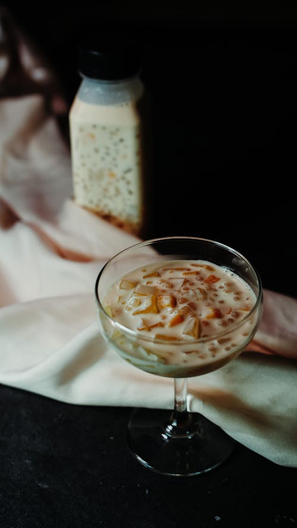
In this image, the plastic bottle at x=110, y=132 is behind the glass rim at x=180, y=340 by roughly 16 centimetres.
distance from the plastic bottle at x=110, y=132 to the creamy dessert at x=179, y=317 is roughly 20 centimetres
Going straight from the glass rim at x=180, y=340 to the black bottle cap at x=109, y=56 covers 24 centimetres.
The range from the camera to the black bottle cap is 75 centimetres.
